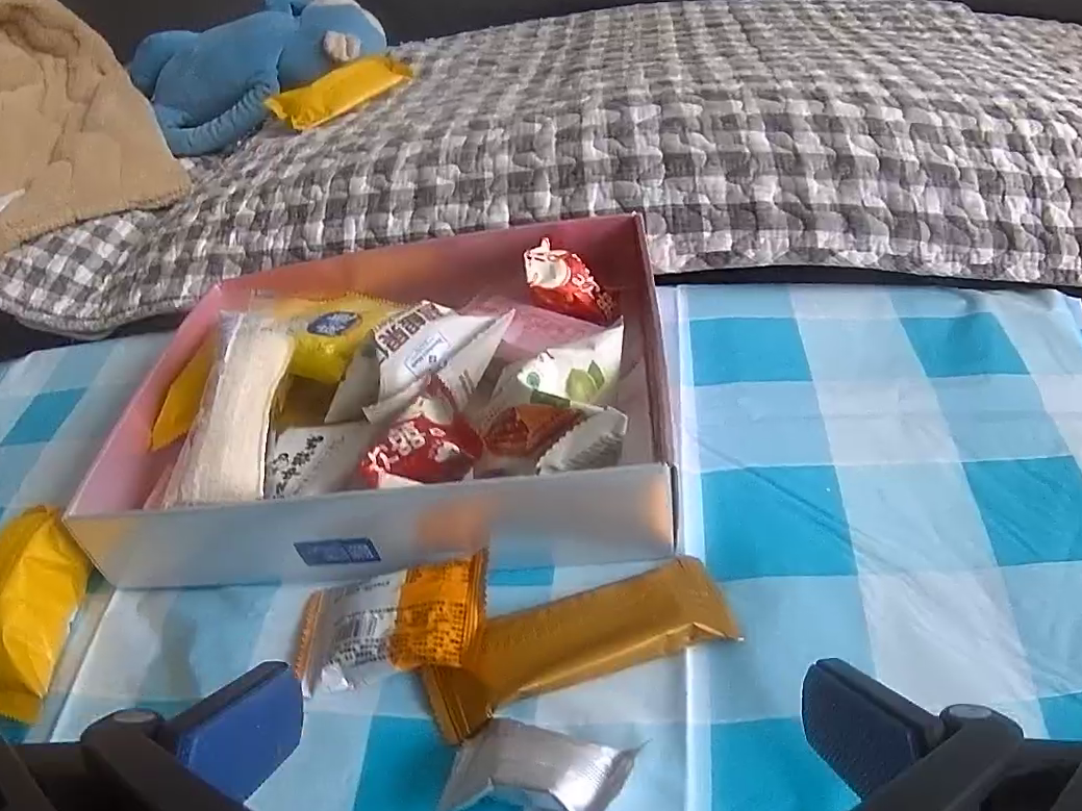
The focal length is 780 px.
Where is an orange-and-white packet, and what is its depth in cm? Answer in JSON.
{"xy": [392, 624], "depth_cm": 25.7}
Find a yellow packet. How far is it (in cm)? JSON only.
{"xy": [22, 612], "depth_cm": 26.9}
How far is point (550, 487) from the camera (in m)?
0.26
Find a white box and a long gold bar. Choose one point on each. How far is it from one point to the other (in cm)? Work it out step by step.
White box: at (516, 525), depth ~ 27.0 cm
Long gold bar: at (588, 637), depth ~ 24.7 cm
Gap across the image ~ 4.3 cm
Depth gap = 27.0 - 24.7 = 2.3 cm
Total distance = sqrt(gap across the image**2 + depth gap**2) = sqrt(4.3**2 + 2.3**2) = 4.9 cm
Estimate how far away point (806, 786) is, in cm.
20.7
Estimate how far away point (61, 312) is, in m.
0.51
